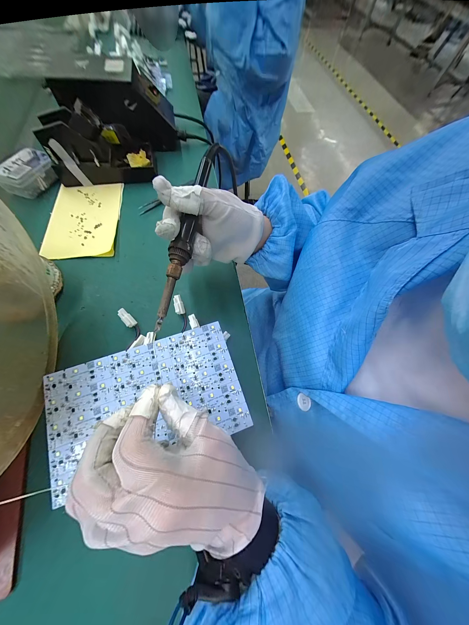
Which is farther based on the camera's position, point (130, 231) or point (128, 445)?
point (130, 231)

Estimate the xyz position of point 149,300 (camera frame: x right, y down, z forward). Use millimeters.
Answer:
(-119, -17, 281)

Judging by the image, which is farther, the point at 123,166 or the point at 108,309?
the point at 123,166

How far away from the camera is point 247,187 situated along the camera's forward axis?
1.42 metres

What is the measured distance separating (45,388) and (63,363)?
0.03 metres

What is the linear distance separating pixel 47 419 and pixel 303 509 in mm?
248

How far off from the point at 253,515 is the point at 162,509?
7.1 centimetres

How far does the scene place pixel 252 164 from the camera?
3.194 feet

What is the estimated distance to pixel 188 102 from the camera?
579 millimetres

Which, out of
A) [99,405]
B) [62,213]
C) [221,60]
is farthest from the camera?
[221,60]

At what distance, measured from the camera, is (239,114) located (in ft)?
2.91

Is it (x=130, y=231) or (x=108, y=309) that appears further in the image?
(x=130, y=231)

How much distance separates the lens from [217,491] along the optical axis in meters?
0.12

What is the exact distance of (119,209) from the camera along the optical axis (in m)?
0.34

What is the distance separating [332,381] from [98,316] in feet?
0.96

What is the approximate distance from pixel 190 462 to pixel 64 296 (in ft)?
0.91

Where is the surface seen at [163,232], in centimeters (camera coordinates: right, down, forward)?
(-6.0, -6.7, 16.8)

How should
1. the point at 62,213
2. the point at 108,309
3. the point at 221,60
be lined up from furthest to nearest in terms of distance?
1. the point at 221,60
2. the point at 62,213
3. the point at 108,309

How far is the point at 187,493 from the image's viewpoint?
0.11m

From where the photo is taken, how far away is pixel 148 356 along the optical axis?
0.740 feet

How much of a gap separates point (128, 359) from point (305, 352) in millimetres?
197

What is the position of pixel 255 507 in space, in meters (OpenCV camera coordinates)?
(0.015, 0.137, 0.141)

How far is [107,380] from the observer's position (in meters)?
0.21
